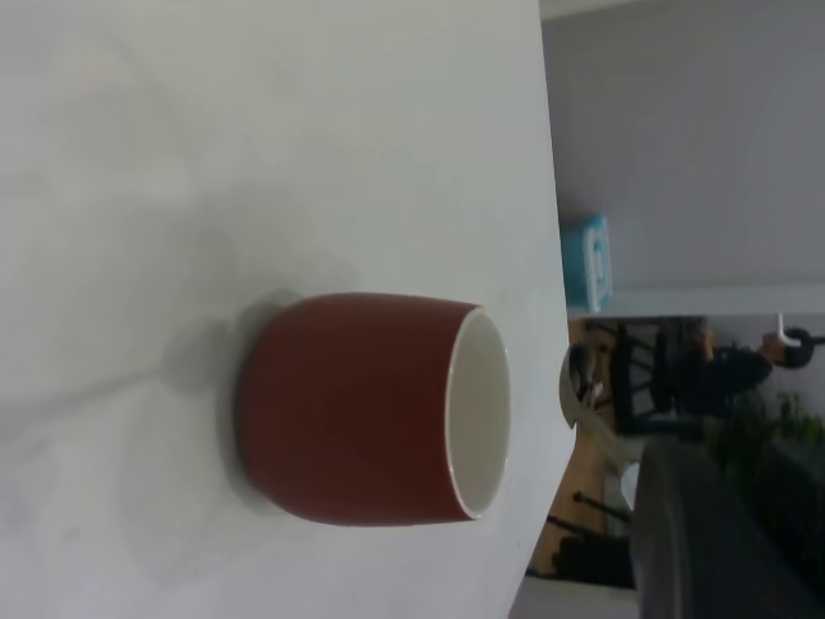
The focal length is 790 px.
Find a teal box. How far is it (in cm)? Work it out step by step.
Position in the image: (587, 262)
Endpoints: (582, 215), (590, 314)
Span in the image = sqrt((590 - 582)^2 + (314 - 215)^2) = 99 px
True span: about 18.8 cm
Depth = focal length * true span / span in the image = 790 * 18.8 / 99 = 150.0 cm
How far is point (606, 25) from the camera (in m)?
1.272
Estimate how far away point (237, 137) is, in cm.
30.6
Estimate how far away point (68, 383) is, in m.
0.231
